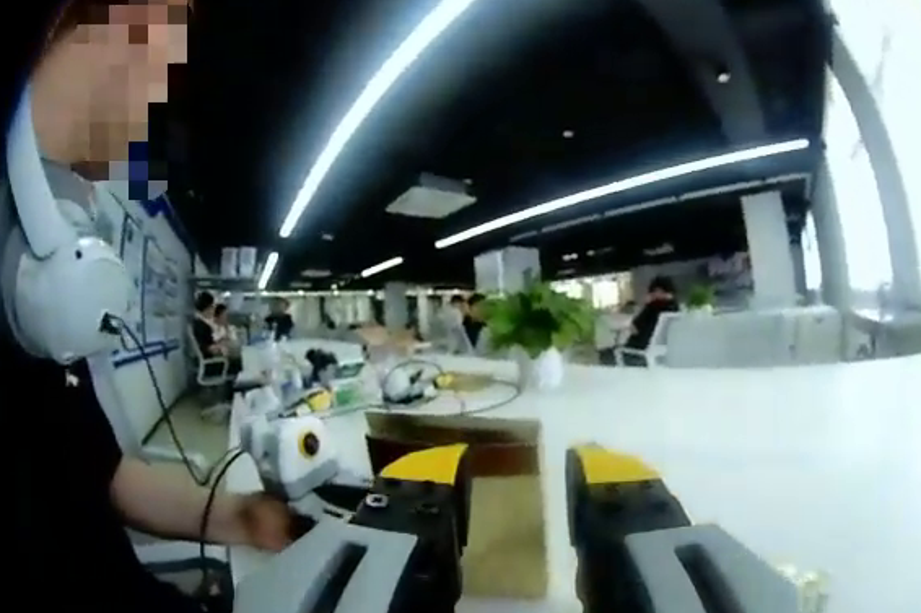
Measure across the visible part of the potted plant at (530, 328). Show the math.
Actual size ≈ 25.8 cm
Endpoints: (488, 300), (561, 349)
Size in the image = √((561 − 488)² + (349 − 300)²) = 88 px
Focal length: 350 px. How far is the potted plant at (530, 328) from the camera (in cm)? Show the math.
Distance from the camera = focal length × actual size / size in the image = 350 × 25.8 / 88 = 102.6 cm
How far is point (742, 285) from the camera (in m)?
4.340
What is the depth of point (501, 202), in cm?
467.5
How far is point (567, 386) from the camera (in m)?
1.003
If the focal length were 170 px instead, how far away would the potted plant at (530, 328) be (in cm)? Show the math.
Distance from the camera = focal length × actual size / size in the image = 170 × 25.8 / 88 = 49.8 cm
